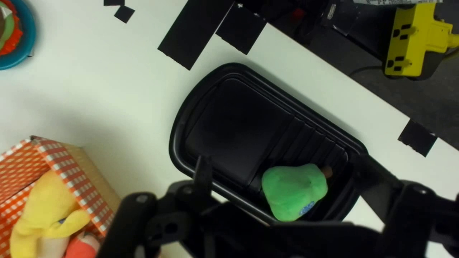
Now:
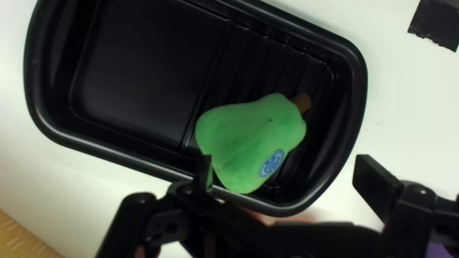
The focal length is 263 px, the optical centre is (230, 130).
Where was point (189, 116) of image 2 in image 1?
[255, 166]
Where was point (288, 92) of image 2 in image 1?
[319, 163]
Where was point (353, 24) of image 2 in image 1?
[365, 129]
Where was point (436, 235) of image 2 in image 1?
on the gripper
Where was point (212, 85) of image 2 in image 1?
[273, 150]
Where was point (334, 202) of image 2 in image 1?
hidden
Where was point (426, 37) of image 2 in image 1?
[408, 145]
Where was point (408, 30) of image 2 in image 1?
[398, 139]
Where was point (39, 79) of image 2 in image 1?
[180, 133]
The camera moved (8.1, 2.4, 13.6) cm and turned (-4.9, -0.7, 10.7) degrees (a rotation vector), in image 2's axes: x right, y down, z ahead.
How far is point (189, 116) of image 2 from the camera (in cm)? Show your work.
Match in image 1: (255, 166)
Lens distortion: small
With the camera's turn undone = (255, 166) rotated by (4.9, 0.7, -10.7) degrees = (262, 138)
Shift in x = 262 − 189 = 73 px
Pixels from centre = 262 − 230 = 32 px
Depth = (focal length × move right − pixels from centre × move ahead) ÷ shift = (263 × 8.1 − 32 × 13.6) ÷ 73 = (2130.3 − 435.2) ÷ 73 = 1695.1 ÷ 73 = 23.2 cm
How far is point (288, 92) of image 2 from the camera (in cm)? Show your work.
Match in image 1: (319, 163)
Lens distortion: small
With the camera's turn undone = (319, 163) rotated by (4.9, 0.7, -10.7) degrees = (325, 123)
Shift in x = 325 − 288 = 37 px
Pixels from centre = 325 − 230 = 95 px
Depth = (focal length × move right − pixels from centre × move ahead) ÷ shift = (263 × 8.1 − 95 × 13.6) ÷ 37 = (2130.3 − 1292) ÷ 37 = 838.3 ÷ 37 = 22.7 cm
